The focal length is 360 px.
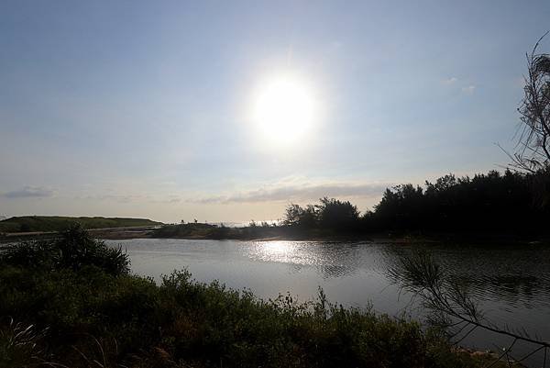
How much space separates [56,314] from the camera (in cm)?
866

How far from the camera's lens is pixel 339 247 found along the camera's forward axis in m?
38.7

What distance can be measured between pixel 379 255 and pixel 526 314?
17937 mm

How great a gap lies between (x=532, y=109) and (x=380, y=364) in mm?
5186

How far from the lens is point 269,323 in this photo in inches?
324

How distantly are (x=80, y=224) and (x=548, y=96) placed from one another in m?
19.3

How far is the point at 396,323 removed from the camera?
9.35 m

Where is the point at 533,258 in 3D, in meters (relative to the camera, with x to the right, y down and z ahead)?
(17.48, 5.01, 24.20)

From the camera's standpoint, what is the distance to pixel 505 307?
42.7 feet

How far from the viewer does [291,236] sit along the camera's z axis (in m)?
58.5

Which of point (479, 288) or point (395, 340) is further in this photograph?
point (479, 288)

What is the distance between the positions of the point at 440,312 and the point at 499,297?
502 inches

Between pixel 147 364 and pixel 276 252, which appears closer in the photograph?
pixel 147 364

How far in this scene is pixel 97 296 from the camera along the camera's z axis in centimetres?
1050

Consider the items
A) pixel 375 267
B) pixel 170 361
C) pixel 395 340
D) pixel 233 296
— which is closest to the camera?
pixel 170 361

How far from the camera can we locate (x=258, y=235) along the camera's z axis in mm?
62281

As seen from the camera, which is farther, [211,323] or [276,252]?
[276,252]

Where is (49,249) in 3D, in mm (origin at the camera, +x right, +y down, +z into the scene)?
(-10464, 3026, 16672)

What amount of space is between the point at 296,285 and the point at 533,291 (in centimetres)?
1056

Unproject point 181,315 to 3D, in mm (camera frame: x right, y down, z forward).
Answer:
(-2295, 3202, 8758)

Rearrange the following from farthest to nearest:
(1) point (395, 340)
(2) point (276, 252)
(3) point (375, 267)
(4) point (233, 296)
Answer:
1. (2) point (276, 252)
2. (3) point (375, 267)
3. (4) point (233, 296)
4. (1) point (395, 340)

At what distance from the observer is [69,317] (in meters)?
8.34

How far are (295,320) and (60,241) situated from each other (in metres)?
13.4
